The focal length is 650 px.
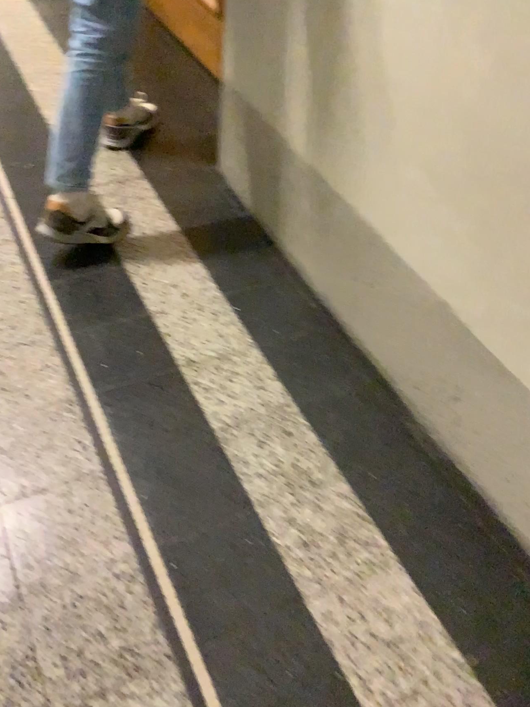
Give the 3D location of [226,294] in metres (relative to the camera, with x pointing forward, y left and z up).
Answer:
(1.71, 0.10, 0.15)

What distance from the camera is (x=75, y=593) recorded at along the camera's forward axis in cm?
112

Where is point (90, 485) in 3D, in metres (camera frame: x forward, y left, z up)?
(1.27, 0.34, -0.26)

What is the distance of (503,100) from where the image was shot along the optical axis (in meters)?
1.03

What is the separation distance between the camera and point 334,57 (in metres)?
1.45

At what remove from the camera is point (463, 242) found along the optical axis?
120cm

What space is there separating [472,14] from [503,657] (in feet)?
3.47

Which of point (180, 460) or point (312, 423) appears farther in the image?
point (312, 423)

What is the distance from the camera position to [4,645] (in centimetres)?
105

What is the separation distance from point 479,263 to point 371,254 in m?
0.38

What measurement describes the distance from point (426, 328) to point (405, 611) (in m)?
0.57

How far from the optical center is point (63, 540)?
3.87 feet

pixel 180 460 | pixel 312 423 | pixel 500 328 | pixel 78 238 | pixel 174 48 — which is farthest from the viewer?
pixel 174 48

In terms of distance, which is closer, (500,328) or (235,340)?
(500,328)

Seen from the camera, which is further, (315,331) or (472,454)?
(315,331)

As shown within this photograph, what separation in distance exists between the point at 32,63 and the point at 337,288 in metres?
1.71

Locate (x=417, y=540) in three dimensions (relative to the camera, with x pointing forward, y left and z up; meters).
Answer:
(1.25, -0.29, -0.36)

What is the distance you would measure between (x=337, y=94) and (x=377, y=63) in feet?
0.57

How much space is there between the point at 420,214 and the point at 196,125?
1.30 meters

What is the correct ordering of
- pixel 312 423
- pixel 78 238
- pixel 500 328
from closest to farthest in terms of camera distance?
pixel 500 328 → pixel 312 423 → pixel 78 238

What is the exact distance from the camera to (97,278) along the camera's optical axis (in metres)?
1.71

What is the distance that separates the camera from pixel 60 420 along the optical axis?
1.37 m

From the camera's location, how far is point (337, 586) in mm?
1173
